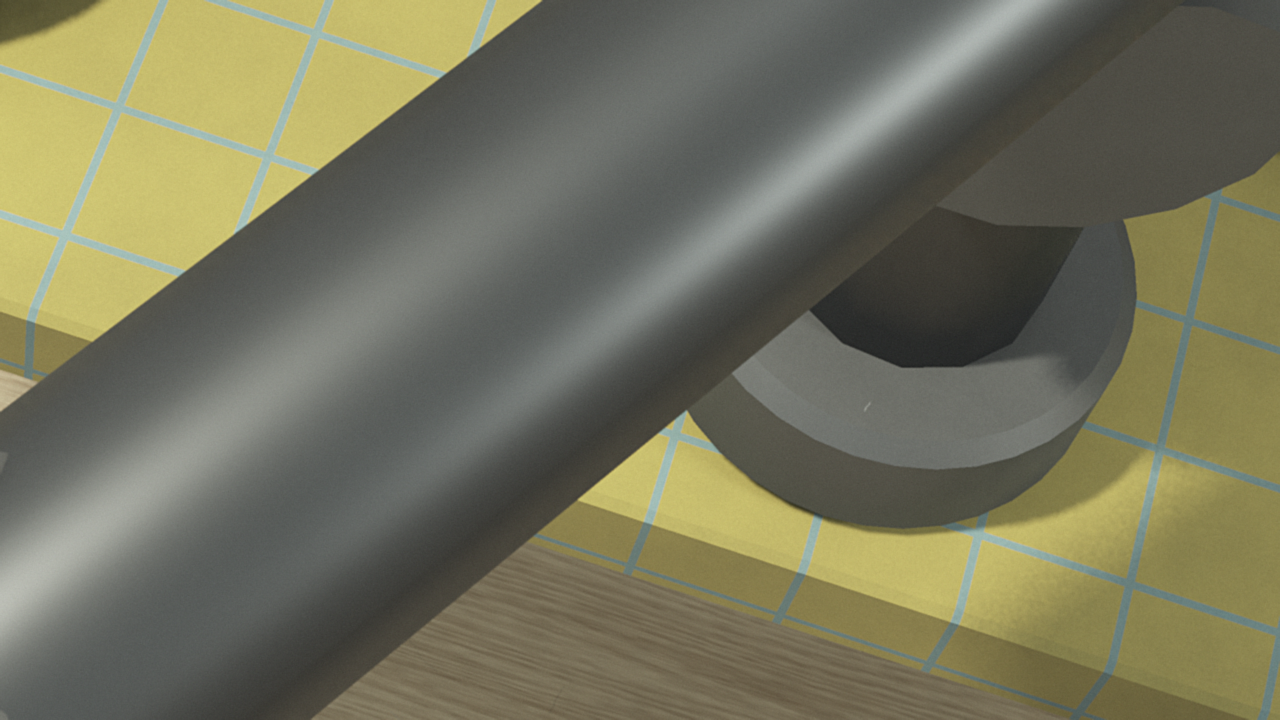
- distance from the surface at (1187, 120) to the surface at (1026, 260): 7.2 cm
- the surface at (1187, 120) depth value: 58.1 cm
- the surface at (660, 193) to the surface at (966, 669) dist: 29.5 cm
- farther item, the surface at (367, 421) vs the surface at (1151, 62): the surface at (1151, 62)
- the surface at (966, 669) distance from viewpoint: 71.3 cm
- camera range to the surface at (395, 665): 134.2 cm
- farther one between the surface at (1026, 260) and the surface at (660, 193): the surface at (1026, 260)
